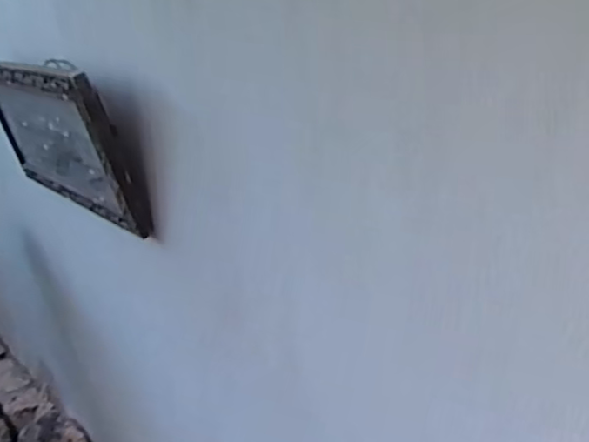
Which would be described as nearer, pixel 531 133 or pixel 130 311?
pixel 531 133

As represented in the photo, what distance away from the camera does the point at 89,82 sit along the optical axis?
3.151 ft

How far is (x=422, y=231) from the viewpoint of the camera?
646 mm

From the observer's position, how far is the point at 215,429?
1196 millimetres

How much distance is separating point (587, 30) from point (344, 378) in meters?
0.51

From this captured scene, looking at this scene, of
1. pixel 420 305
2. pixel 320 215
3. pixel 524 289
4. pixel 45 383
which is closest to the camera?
pixel 524 289

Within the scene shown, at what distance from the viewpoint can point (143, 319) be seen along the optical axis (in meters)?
1.23

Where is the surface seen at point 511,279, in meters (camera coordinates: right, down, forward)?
(0.192, 0.052, 0.581)

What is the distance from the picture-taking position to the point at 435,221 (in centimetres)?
62.9

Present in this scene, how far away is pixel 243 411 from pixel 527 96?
776mm

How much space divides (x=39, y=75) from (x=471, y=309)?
2.659 ft

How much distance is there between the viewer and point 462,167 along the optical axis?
1.921 feet

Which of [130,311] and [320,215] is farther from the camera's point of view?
[130,311]

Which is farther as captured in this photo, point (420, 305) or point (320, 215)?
point (320, 215)

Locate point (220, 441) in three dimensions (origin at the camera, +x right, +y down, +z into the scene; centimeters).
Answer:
(-13.5, 40.3, 119.2)

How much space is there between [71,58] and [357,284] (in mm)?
720

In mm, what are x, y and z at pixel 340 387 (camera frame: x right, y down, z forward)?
(59, 212, 833)

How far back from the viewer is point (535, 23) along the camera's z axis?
0.49 meters

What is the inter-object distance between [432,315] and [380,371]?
0.416 ft

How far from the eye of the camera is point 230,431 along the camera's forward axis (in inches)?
45.87

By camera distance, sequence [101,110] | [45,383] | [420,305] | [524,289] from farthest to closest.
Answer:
[45,383]
[101,110]
[420,305]
[524,289]

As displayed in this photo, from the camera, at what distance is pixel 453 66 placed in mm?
555

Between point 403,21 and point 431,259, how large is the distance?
22.9cm
